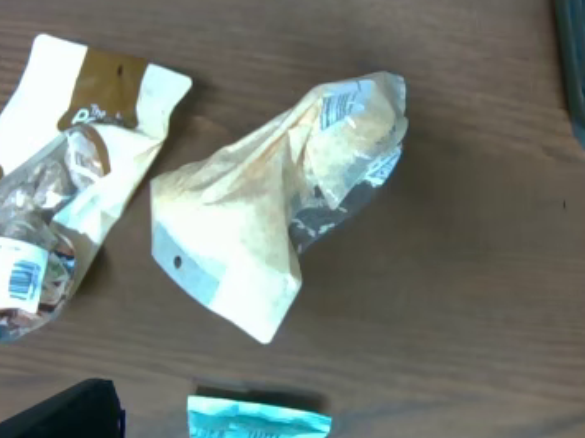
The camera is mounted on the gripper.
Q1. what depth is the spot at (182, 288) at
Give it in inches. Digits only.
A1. 15

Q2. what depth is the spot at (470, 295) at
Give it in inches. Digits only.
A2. 14

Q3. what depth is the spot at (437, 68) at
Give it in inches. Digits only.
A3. 16

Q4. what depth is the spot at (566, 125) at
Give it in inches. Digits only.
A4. 16

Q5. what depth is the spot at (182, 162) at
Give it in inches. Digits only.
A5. 16

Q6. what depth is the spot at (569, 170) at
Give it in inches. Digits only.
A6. 15

